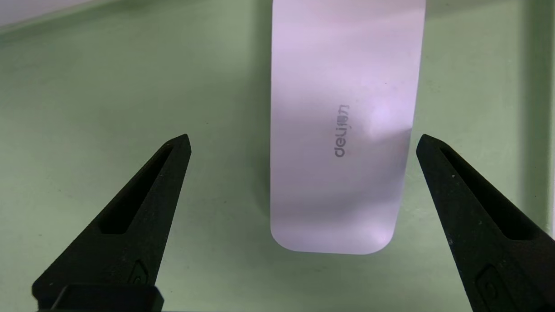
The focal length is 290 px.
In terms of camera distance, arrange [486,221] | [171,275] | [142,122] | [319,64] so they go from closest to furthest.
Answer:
1. [486,221]
2. [319,64]
3. [142,122]
4. [171,275]

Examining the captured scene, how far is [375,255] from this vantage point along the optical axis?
0.17 meters

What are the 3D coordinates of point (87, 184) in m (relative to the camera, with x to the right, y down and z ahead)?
(-0.116, 0.017, 0.178)

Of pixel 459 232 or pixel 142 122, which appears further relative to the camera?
pixel 142 122

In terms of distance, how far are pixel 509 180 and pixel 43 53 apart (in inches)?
10.33

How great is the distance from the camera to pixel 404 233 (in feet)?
0.56

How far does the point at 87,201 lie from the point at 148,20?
116mm

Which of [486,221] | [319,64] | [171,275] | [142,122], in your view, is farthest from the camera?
[171,275]

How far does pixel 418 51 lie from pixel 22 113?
0.21 metres

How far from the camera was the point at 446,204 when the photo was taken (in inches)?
3.76

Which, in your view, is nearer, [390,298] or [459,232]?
[459,232]

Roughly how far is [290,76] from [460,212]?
7.9cm

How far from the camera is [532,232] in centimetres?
7.3

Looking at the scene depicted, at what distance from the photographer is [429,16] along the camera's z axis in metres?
0.14

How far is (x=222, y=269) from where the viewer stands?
18.7 centimetres

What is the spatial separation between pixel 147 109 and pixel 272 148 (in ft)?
0.26

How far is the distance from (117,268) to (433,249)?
0.17 meters

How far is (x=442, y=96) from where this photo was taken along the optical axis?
0.490 feet

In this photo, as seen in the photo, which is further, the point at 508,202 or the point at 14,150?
the point at 14,150

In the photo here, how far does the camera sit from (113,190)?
17.8 cm

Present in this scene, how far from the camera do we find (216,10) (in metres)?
0.15

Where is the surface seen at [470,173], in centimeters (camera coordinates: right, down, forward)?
(6.1, 0.5, 9.2)

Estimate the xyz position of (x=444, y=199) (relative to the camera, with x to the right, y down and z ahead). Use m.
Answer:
(0.055, 0.014, 0.097)
